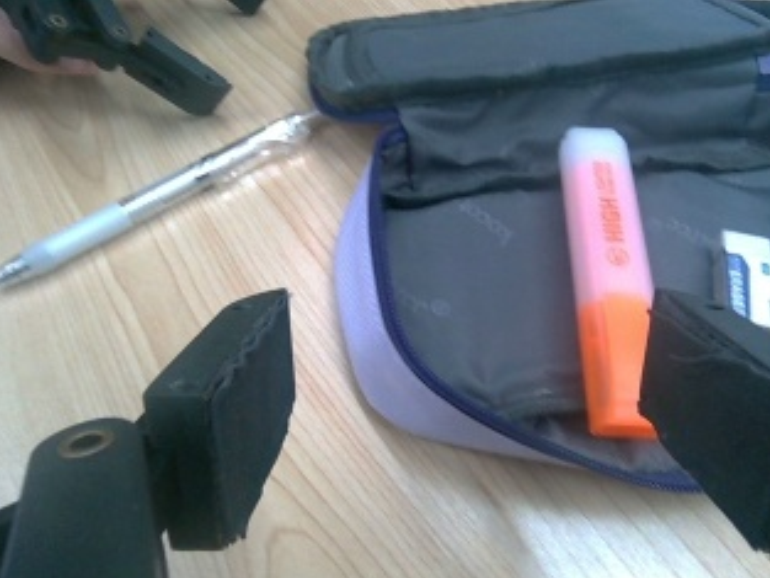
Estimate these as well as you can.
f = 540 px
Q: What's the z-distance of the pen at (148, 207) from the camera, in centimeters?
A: It's 21.2 centimeters away.
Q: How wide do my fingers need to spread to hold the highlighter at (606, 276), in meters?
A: It measures about 0.024 meters.
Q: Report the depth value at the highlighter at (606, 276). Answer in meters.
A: 0.172 meters or so.
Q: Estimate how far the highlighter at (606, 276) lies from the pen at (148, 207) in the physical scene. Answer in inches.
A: My estimate is 6.9 inches.
